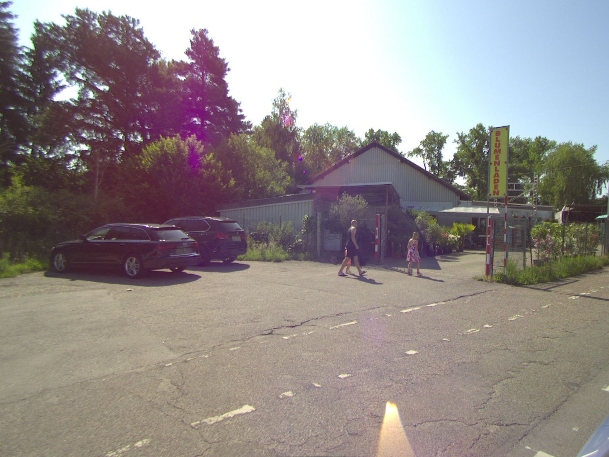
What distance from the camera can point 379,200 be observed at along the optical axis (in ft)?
95.5

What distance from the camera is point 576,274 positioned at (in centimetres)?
1238

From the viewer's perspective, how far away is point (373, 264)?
14263mm

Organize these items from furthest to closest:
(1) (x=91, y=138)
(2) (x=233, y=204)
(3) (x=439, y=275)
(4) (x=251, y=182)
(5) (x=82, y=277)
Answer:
(1) (x=91, y=138) > (4) (x=251, y=182) > (2) (x=233, y=204) > (3) (x=439, y=275) > (5) (x=82, y=277)

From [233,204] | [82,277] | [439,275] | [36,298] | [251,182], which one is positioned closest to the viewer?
[36,298]

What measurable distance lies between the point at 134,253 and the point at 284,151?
31.8 meters

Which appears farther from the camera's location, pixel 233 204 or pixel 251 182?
pixel 251 182

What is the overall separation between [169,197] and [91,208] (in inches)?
146

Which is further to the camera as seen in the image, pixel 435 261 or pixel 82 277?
pixel 435 261

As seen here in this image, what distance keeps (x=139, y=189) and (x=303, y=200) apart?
7963 mm

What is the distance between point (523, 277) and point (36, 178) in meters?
28.5

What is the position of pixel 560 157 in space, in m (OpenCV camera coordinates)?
(32.09, -8.51, 45.97)

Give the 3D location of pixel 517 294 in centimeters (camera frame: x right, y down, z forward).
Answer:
(505, 149, 872)

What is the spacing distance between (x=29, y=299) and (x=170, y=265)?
3.26 metres

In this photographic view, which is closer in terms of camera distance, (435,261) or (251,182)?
(435,261)

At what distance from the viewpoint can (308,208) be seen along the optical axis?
759 inches

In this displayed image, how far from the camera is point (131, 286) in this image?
9220 millimetres

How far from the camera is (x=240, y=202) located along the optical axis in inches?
803

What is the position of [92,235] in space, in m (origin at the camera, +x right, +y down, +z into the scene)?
(-6.24, 0.20, 11.45)

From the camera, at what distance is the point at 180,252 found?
420 inches

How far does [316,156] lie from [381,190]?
25362 millimetres

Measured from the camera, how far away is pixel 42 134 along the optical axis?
1084 inches

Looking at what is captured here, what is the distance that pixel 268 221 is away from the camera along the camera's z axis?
19.9 m
